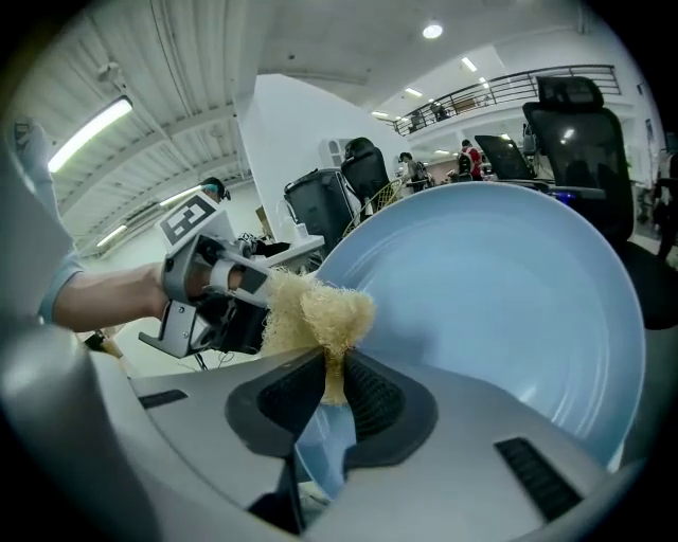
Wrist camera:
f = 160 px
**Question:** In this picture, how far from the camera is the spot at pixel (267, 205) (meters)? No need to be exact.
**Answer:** 1.64 m.

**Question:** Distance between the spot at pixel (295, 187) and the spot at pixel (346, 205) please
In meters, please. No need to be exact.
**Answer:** Close to 0.58 m.

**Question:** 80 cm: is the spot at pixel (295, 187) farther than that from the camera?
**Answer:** Yes

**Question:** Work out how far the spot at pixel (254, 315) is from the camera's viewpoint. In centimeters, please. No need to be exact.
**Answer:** Roughly 15 cm from the viewpoint.

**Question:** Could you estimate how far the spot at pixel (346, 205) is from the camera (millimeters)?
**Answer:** Around 1589 mm.

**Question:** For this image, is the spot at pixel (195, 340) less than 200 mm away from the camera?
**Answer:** Yes

